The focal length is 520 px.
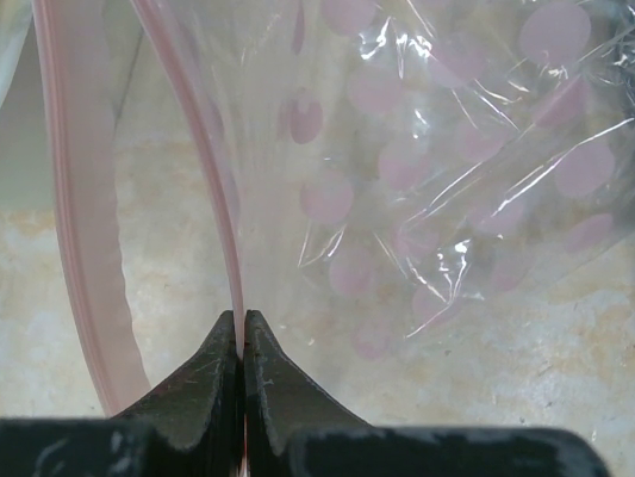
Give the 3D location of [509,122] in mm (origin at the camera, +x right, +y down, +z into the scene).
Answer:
(100, -61, 285)

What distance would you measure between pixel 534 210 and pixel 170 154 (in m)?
0.230

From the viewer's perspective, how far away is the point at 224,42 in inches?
13.47

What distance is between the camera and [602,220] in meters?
0.296

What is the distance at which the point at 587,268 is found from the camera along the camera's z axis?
12.23 inches

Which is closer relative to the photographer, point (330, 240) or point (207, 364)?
point (207, 364)

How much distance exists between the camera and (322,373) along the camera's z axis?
1.064 feet

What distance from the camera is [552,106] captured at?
28.0 cm

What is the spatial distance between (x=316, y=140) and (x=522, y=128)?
11.7cm

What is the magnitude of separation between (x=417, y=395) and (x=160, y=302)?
0.177 meters

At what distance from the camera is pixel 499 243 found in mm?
302

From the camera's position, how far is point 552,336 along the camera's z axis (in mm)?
310

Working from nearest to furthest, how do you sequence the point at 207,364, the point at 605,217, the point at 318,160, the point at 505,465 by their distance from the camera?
the point at 505,465 → the point at 207,364 → the point at 605,217 → the point at 318,160

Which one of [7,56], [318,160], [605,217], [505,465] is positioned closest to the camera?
[505,465]

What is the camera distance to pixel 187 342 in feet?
1.107

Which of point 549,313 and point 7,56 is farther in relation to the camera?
point 549,313

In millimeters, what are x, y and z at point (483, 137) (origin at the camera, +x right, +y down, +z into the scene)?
(88, -54, 292)

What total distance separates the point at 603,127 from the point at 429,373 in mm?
162

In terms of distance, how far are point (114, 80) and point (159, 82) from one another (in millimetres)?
34

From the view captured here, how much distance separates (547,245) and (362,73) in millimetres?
145

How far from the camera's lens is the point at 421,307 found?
32.0 cm

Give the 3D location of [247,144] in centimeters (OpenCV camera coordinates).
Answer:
(-4.7, -6.1, 33.5)

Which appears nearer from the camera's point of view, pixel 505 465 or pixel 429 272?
pixel 505 465
